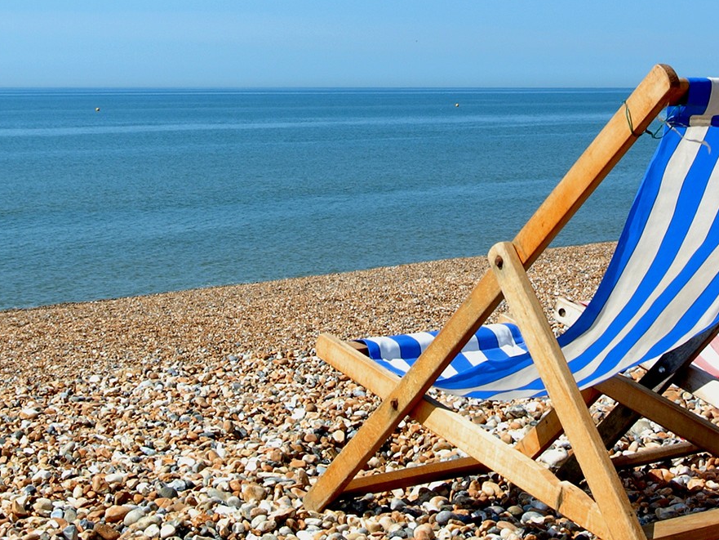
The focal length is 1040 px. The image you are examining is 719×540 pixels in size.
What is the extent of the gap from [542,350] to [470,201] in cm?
2656

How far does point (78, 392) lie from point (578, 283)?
734cm

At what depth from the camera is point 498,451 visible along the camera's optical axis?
312 centimetres

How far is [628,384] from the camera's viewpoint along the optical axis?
327 cm

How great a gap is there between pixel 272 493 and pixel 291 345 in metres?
5.48

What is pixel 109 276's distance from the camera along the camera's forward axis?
59.6ft

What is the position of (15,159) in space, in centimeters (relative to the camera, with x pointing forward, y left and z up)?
(5006, 1585, 512)

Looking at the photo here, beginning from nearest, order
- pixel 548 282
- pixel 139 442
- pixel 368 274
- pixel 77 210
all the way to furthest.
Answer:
pixel 139 442
pixel 548 282
pixel 368 274
pixel 77 210

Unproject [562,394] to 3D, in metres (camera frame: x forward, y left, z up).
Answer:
(2.65, -0.53, -0.32)

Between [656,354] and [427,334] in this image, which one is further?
[427,334]

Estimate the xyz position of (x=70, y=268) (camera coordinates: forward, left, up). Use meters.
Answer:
(19.16, 5.12, 0.03)

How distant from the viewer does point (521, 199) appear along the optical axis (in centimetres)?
2906

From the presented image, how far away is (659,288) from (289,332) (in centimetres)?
777

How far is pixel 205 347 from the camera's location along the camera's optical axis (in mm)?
9709

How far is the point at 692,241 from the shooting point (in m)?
2.60

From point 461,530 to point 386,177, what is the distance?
34.8m

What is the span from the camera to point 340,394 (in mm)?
5450

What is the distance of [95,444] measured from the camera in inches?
190

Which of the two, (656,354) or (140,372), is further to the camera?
(140,372)

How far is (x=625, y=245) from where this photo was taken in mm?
2582

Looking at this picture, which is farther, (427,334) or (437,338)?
(427,334)

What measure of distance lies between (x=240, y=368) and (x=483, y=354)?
280 centimetres

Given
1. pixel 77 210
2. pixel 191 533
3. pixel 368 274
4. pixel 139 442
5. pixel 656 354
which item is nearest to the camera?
pixel 656 354
